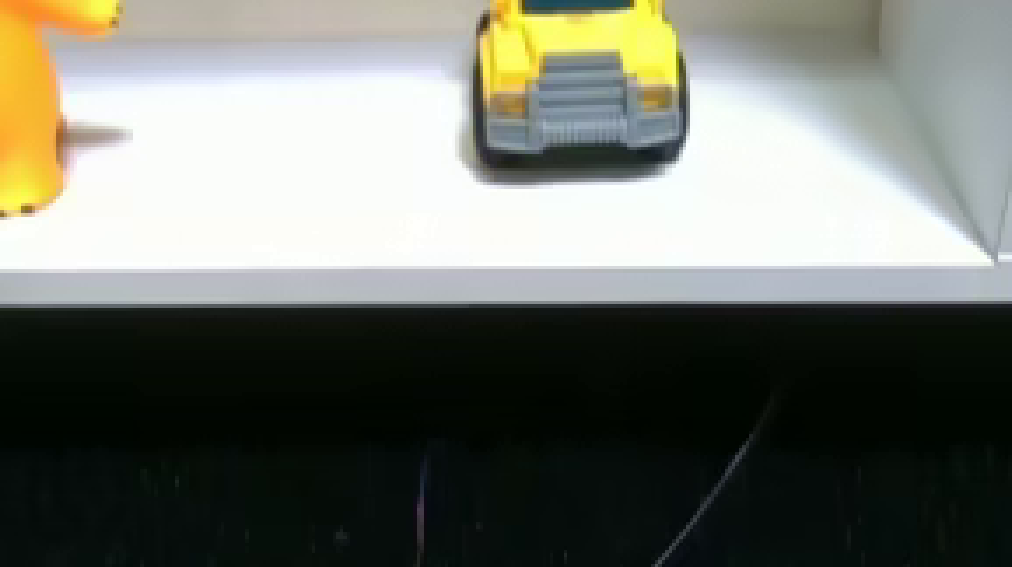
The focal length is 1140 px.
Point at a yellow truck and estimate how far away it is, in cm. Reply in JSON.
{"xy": [579, 26], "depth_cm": 32.0}
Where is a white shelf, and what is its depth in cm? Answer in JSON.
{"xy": [267, 197], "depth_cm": 33.1}
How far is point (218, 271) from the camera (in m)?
0.298
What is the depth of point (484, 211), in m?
0.318
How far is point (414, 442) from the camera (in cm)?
40.4
